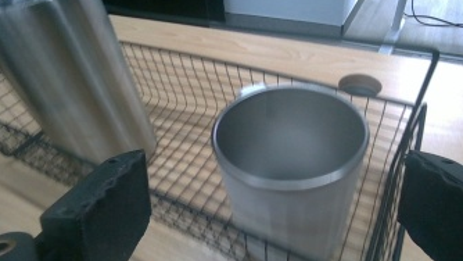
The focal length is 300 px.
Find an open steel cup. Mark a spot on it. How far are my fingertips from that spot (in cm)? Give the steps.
Where the fingertips would meet: at (271, 164), depth ~ 11.2 cm
Open steel cup: at (291, 171), depth ~ 24.4 cm
Ahead = object depth - fingertip depth = 24.4 - 11.2 = 13.2 cm
Right of the fingertips ~ 2.7 cm
Down from the fingertips ~ 1.3 cm
Total distance = sqrt(ahead**2 + right**2 + down**2) = sqrt(13.2**2 + 2.7**2 + 1.3**2) = 13.5 cm
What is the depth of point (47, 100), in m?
0.23
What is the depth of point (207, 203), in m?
0.26
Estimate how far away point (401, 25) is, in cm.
181.8
